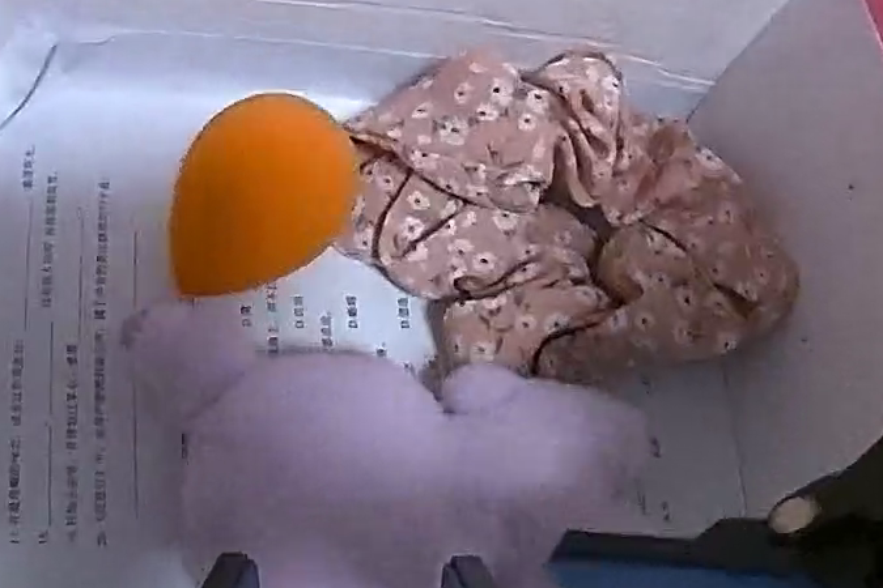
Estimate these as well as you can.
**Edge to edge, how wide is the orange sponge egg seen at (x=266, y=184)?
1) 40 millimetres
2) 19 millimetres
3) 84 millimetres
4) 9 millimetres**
1)

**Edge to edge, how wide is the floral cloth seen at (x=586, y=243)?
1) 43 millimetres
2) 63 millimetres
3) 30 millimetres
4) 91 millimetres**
4)

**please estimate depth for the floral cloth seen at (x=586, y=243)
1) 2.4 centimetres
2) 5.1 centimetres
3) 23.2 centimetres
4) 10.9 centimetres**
3)

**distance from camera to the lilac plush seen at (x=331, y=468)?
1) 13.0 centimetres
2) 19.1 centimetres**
2)

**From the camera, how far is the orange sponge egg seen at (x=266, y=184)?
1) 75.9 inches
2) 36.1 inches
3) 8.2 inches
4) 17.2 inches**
3)

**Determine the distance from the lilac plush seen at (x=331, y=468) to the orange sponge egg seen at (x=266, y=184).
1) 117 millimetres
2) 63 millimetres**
2)

